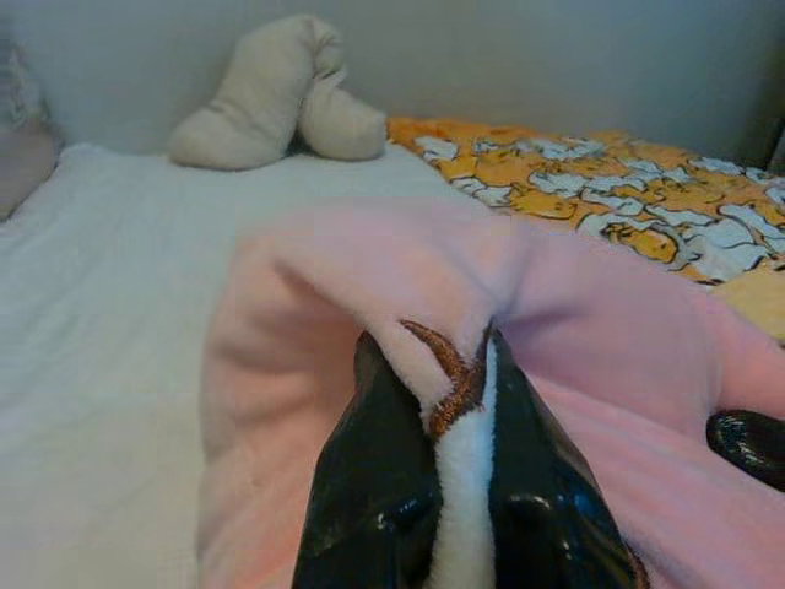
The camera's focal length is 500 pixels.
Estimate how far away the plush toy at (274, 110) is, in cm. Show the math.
Physical span ≈ 25.7 cm
Edges: (267, 25), (279, 158)
Span in pixels = sqrt((279 - 267)^2 + (158 - 25)^2) = 134 px
Depth = focal length * physical span / span in pixels = 500 * 25.7 / 134 = 95.9 cm
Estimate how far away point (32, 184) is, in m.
0.858
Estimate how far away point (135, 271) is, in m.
0.632
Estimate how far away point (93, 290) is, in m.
0.591
